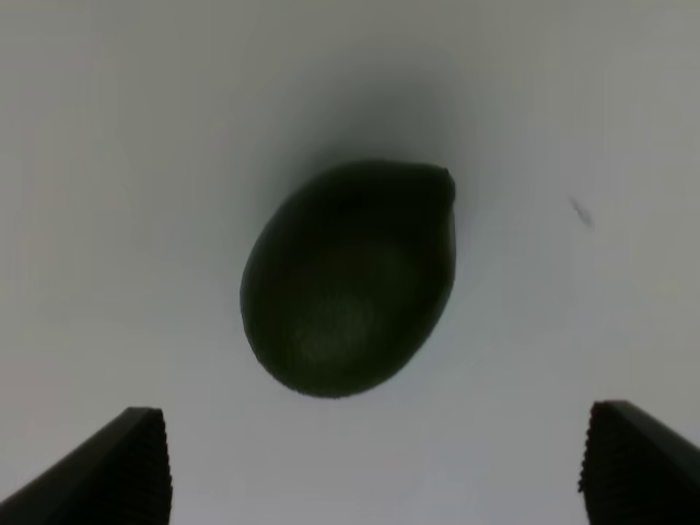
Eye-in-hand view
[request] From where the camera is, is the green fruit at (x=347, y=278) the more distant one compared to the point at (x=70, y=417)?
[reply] no
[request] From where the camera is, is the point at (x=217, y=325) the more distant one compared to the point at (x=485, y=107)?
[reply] yes
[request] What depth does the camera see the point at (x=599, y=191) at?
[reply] About 22.9 cm.
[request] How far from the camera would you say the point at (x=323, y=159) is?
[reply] Somewhere near 23.5 cm.
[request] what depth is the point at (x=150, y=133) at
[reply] 23.9 cm.
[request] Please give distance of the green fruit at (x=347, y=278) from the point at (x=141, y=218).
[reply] It comes to 10.7 cm.
